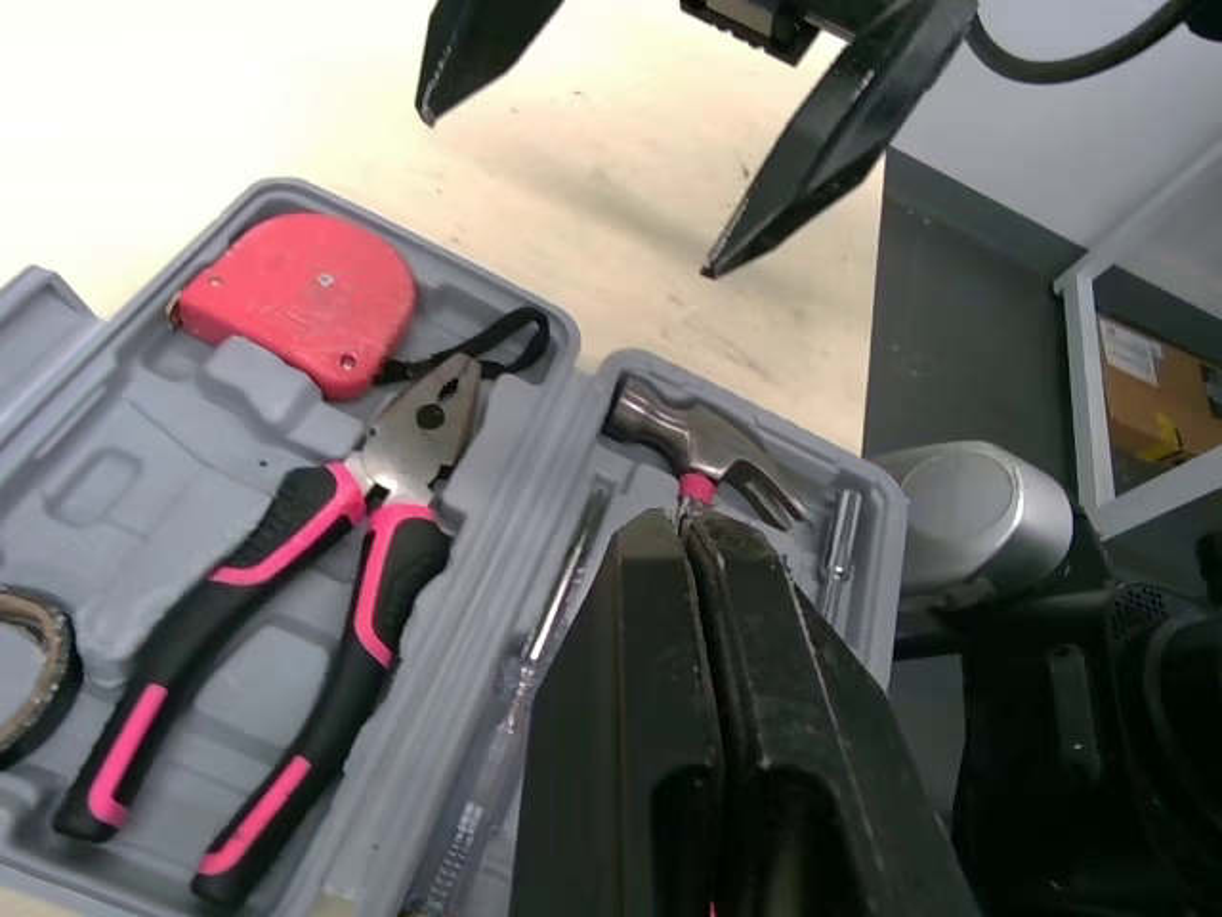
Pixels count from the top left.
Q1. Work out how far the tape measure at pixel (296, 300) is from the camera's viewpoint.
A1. 22 cm.

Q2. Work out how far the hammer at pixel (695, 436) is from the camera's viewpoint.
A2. 25 cm.

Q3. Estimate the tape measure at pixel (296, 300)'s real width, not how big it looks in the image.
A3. 6 cm.

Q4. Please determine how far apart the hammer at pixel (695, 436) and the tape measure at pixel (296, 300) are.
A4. 13 cm.

